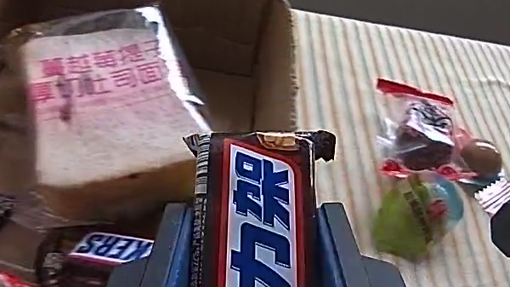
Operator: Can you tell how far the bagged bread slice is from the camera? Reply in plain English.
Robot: As far as I can tell, the bagged bread slice is 23.7 cm from the camera.
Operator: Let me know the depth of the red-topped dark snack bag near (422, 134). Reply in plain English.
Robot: The camera's distance to the red-topped dark snack bag near (422, 134) comes out to 27.6 cm.
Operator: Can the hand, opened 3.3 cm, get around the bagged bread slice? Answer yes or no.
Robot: no
